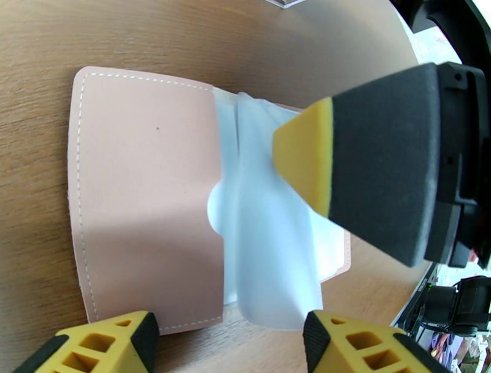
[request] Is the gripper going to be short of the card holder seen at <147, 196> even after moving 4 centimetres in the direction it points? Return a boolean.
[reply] false
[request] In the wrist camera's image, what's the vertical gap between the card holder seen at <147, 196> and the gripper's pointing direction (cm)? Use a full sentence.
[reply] Looking through the wrist camera, the vertical separation between the gripper's forward line and the card holder seen at <147, 196> is 4.1 centimetres up.
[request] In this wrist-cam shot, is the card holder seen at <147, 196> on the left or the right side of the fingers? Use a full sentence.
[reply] To grasp the card holder seen at <147, 196>, the jaws have to slide left.
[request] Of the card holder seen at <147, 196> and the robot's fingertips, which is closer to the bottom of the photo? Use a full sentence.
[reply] The robot's fingertips are nearer the bottom of the photo than the card holder seen at <147, 196>.
